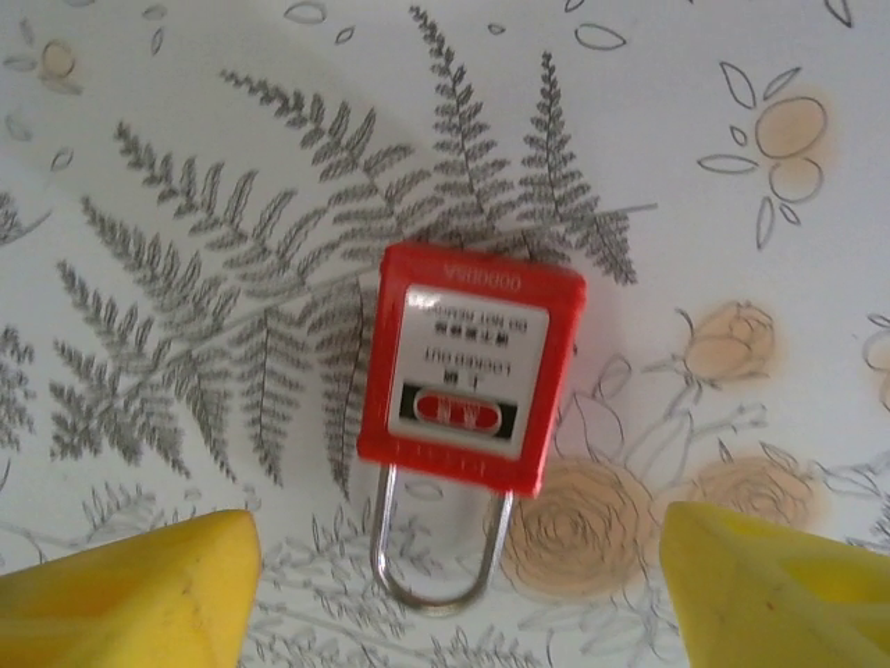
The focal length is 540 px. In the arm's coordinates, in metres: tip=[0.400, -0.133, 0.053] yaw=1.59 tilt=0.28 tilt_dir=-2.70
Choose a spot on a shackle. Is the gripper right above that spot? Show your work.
Shackle: at (438, 557)
Going straight down, the gripper lands at: (468, 488)
Error right in the picture ≈ -0.011 m
Error up in the picture ≈ -0.030 m
Picture right, in the arm's axes = (cos(yaw), sin(yaw)) = (cos(1.59), sin(1.59)) = (-0.019, 1.000)
Picture up, in the arm's axes = (-sin(yaw), cos(yaw)) = (-1.000, -0.019)
Move = error right × picture right + error up × picture up = -0.011 × (-0.019, 1.000) + (-0.030) × (-1.000, -0.019) = (0.030, -0.010) m
Goal = tip + move = (0.400, -0.133) + (0.030, -0.010) = (0.430, -0.143) m
Distance to move = √(0.030² + (-0.010)²) = 0.032 m
Lined up (within 0.02 m)? 0.032 ≥ 0.02, so no
